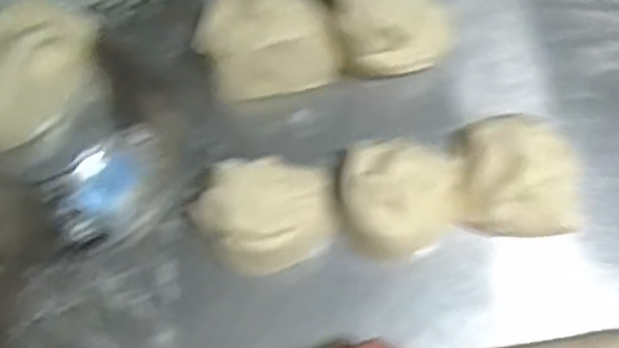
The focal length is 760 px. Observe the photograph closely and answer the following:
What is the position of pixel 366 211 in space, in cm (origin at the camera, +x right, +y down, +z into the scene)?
(4.2, 2.7, 54.2)

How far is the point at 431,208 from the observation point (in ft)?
1.793

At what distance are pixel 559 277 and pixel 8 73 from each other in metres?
0.424

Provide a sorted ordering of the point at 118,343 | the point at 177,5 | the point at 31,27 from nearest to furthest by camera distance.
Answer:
the point at 31,27 → the point at 118,343 → the point at 177,5

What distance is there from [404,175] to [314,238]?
7.9 cm

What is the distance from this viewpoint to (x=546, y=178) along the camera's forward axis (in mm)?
551

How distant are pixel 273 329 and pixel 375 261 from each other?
89 mm

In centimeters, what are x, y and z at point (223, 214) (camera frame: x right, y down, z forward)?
(-5.9, 2.9, 53.1)

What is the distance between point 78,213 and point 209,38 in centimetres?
15.9

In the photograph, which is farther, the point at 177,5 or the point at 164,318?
the point at 177,5

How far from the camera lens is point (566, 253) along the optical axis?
0.589 m

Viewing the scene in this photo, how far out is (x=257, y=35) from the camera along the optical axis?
57.5cm

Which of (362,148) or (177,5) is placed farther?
(177,5)

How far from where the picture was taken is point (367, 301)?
0.551 metres

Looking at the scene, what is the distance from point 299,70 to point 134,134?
5.25 inches

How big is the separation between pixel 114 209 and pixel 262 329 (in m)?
0.142

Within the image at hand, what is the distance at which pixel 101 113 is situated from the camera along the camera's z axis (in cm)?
57.4

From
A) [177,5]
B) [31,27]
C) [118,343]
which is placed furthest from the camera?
[177,5]

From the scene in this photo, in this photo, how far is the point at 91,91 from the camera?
1.845 ft

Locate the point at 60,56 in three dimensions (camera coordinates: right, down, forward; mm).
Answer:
(-165, -78, 529)

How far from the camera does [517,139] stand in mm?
553

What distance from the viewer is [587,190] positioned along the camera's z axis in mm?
600

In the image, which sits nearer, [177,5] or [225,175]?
[225,175]
